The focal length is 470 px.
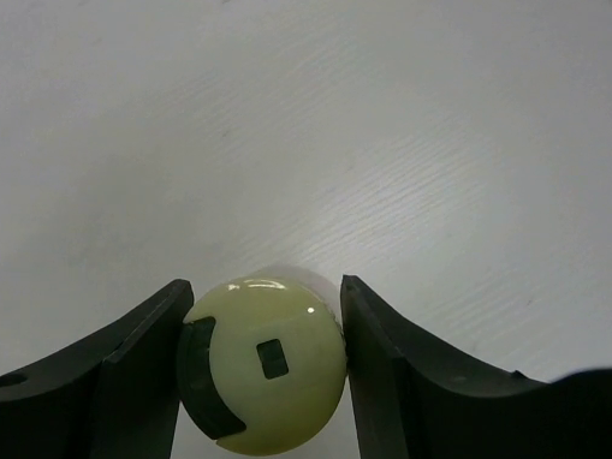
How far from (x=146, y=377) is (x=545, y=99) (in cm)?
26.0

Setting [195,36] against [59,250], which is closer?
[59,250]

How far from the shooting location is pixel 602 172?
25.7cm

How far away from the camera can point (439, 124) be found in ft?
0.880

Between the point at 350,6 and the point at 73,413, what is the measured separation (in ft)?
0.929

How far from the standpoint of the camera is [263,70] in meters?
0.282

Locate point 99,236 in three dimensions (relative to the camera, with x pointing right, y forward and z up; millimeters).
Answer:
(-119, 265, -4)

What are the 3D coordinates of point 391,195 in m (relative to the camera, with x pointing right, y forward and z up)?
(0.046, 0.261, 0.019)

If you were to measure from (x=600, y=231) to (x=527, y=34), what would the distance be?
120 mm

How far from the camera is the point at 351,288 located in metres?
0.131

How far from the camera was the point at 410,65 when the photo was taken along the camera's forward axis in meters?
0.277

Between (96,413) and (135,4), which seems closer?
(96,413)

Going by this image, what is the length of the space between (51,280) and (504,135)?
0.875 ft

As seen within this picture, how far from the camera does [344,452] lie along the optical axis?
234 mm

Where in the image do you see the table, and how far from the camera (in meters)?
[256, 79], 0.281 meters

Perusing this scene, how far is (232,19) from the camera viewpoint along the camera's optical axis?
291mm

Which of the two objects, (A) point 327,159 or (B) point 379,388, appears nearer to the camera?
(B) point 379,388

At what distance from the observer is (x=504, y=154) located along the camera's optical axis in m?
0.262
